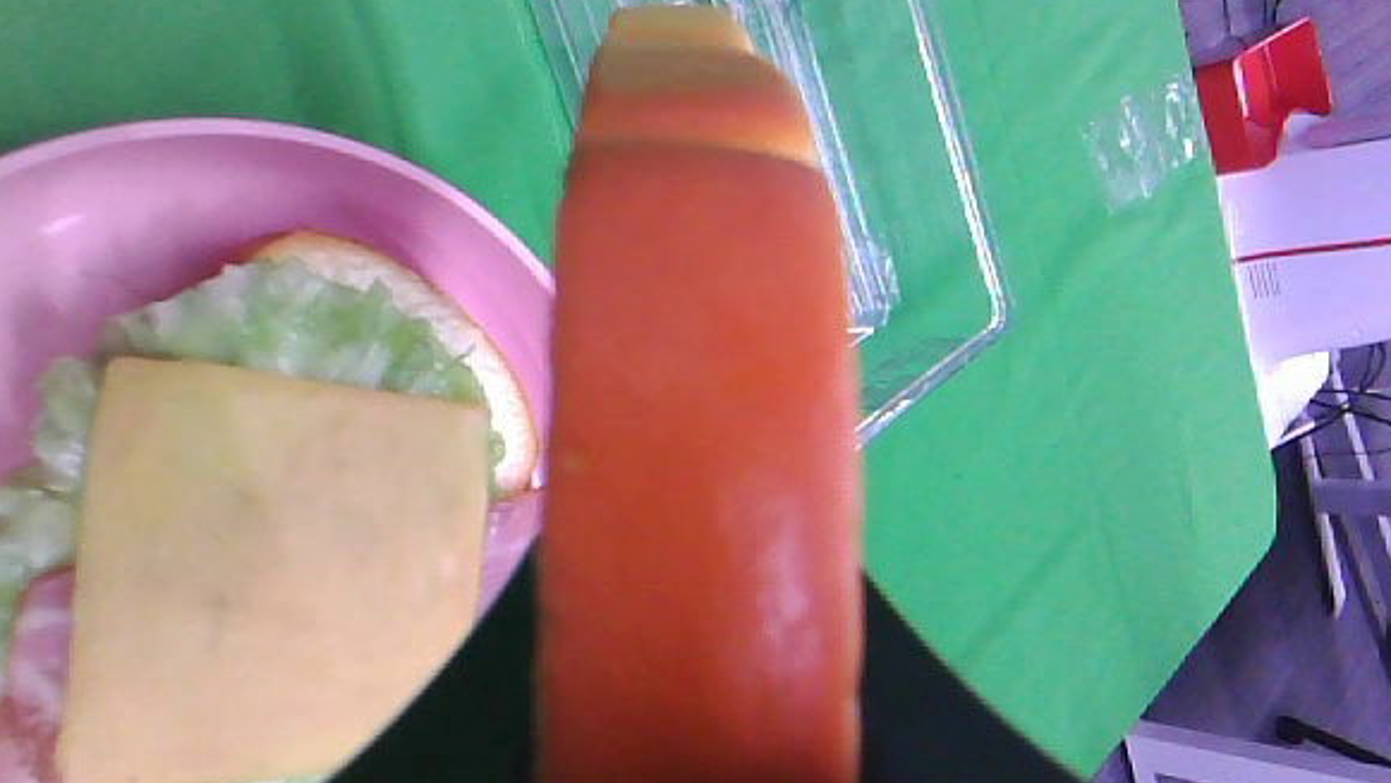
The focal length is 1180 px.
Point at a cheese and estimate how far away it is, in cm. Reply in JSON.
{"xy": [283, 530], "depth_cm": 24.8}
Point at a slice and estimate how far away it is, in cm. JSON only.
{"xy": [697, 645], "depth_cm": 7.0}
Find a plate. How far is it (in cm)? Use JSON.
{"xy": [53, 238], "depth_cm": 24.2}
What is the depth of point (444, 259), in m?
0.292
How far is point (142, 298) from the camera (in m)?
0.257
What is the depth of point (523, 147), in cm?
33.9
